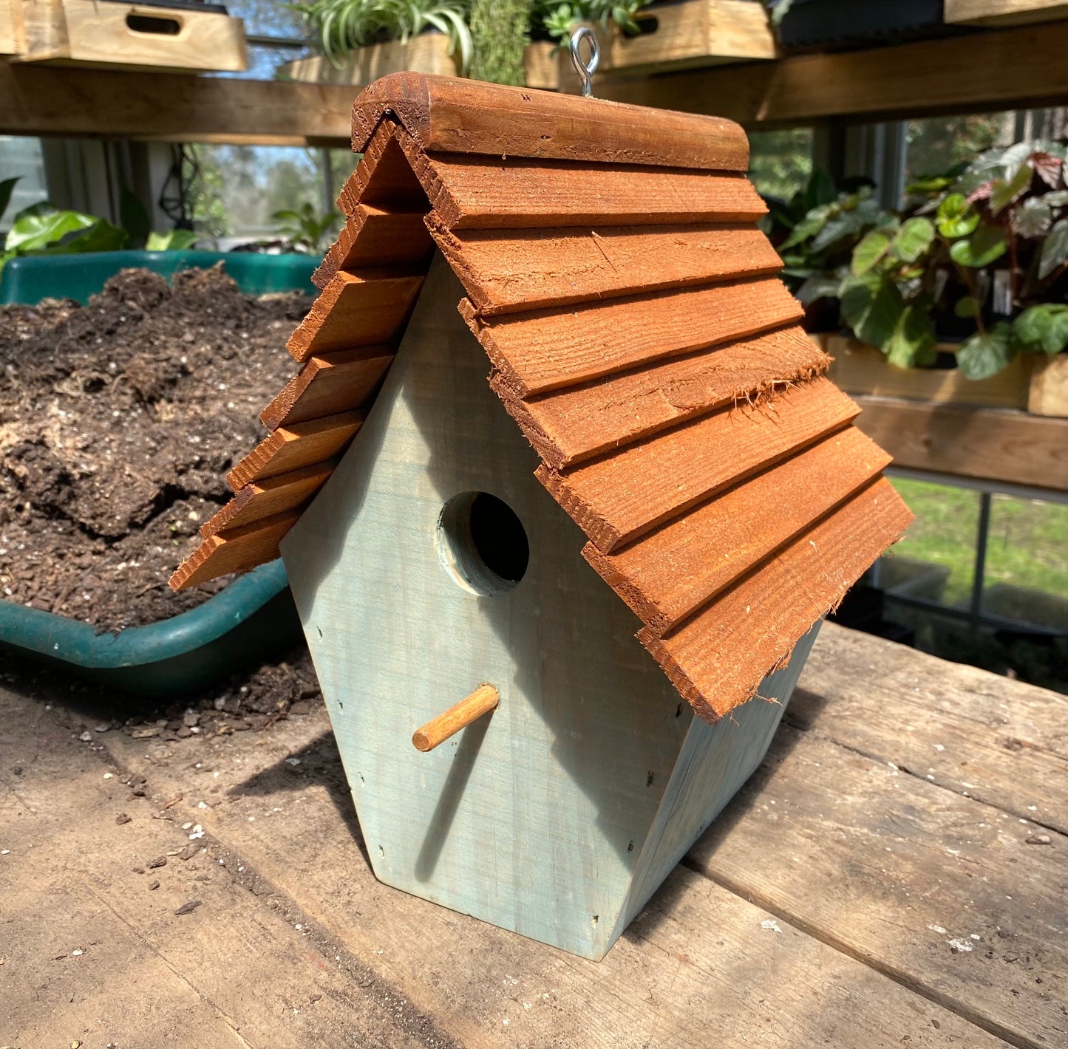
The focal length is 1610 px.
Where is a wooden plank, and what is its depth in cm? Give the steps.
Position in the image: (545, 124)
Endpoints: (355, 105), (746, 149)
Apparent span = sqrt((746 - 355)^2 + (149 - 105)^2) = 393 px
True span: about 11.0 cm
Distance = focal length * true span / apparent span = 1610 * 11.0 / 393 = 45.1 cm
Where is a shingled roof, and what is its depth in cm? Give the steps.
Position in the image: (593, 362)
Endpoints: (352, 127), (854, 581)
Apparent span = sqrt((854 - 352)^2 + (581 - 127)^2) = 677 px
True span: about 19.2 cm
Distance = focal length * true span / apparent span = 1610 * 19.2 / 677 = 45.7 cm
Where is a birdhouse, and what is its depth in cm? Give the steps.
Position in the image: (550, 496)
Endpoints: (544, 93), (556, 945)
Apparent span = sqrt((556 - 544)^2 + (945 - 93)^2) = 852 px
True span: about 25.3 cm
Distance = focal length * true span / apparent span = 1610 * 25.3 / 852 = 47.8 cm
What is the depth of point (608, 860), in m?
0.484
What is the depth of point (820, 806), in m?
0.579
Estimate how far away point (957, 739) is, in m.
0.628
